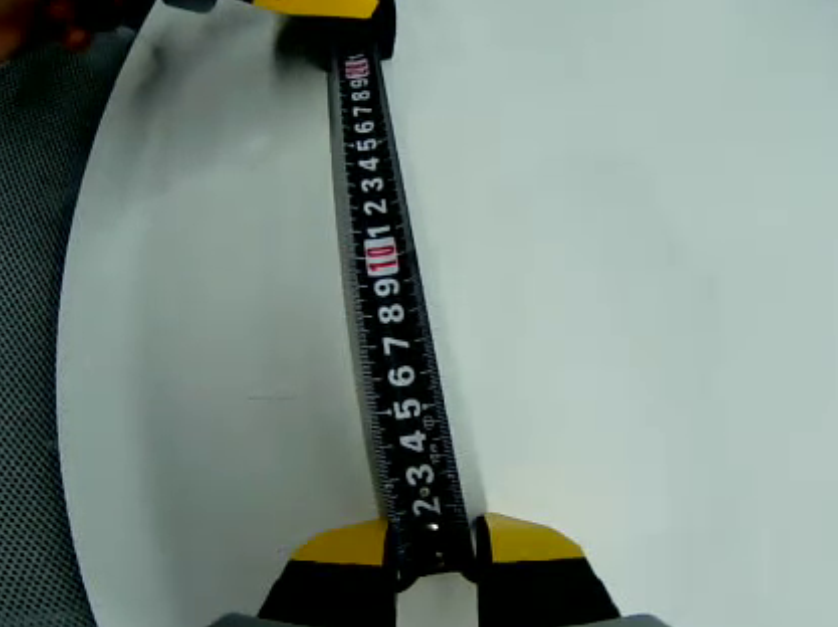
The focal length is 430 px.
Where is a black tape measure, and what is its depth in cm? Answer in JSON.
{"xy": [402, 402], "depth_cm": 11.9}
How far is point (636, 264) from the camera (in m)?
0.152
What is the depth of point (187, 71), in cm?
18.9
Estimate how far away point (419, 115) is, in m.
0.171
